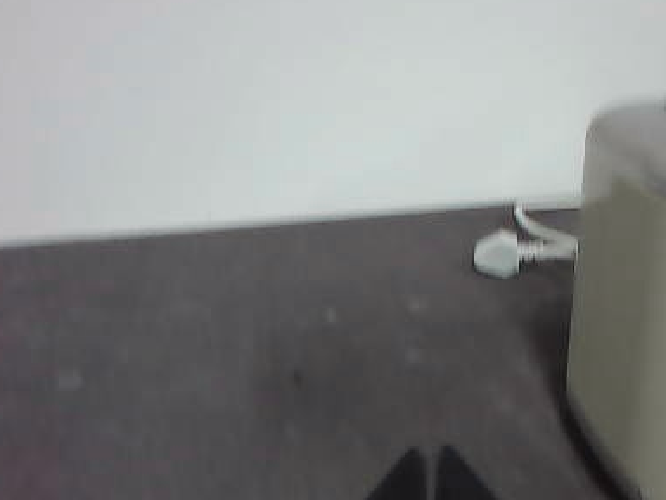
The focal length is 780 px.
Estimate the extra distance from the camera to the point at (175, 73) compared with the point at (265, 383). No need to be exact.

~206 mm

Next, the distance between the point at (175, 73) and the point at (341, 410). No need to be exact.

~376 mm

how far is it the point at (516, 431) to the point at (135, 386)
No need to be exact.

~243 mm

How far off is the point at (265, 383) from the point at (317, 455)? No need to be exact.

~86 mm

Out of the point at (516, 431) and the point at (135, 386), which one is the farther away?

The point at (135, 386)

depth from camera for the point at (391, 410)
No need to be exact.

~471 mm

